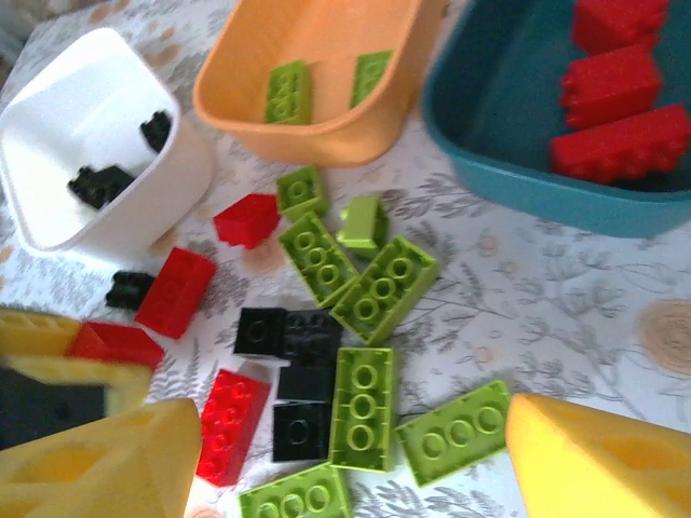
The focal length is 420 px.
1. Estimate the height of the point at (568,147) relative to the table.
Its height is 1.4 inches.
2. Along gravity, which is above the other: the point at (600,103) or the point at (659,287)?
The point at (600,103) is higher.
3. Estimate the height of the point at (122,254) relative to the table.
It's 0.8 inches up.
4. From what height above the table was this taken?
The camera is at 9.9 inches.
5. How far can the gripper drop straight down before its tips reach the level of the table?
The drop is 6.2 inches.
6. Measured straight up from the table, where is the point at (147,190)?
It's 2.2 inches up.
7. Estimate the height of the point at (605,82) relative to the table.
Its height is 1.4 inches.
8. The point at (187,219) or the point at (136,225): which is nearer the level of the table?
It's the point at (187,219).
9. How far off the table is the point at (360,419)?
Its height is 0.6 inches.
